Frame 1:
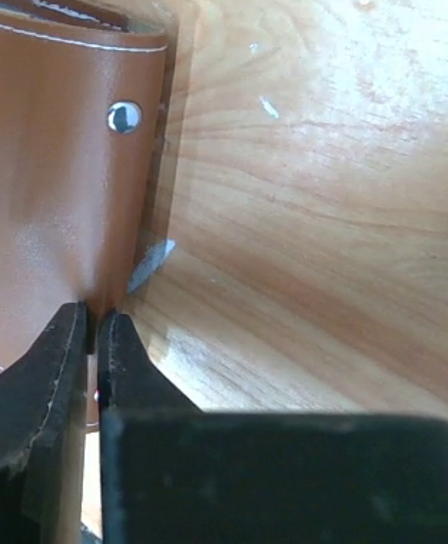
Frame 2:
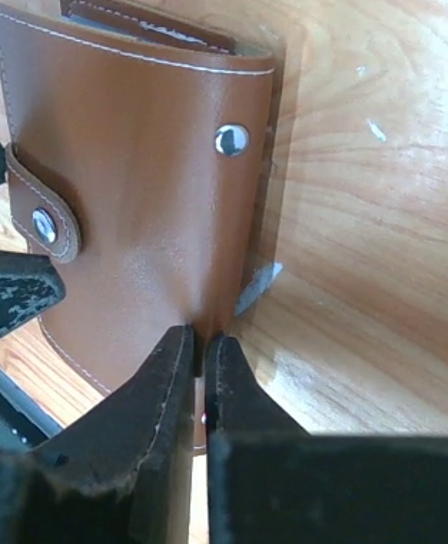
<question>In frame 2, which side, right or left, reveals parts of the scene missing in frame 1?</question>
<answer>left</answer>
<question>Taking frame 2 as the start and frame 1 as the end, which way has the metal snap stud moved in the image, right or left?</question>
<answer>left</answer>
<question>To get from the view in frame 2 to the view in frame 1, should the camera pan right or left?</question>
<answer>right</answer>
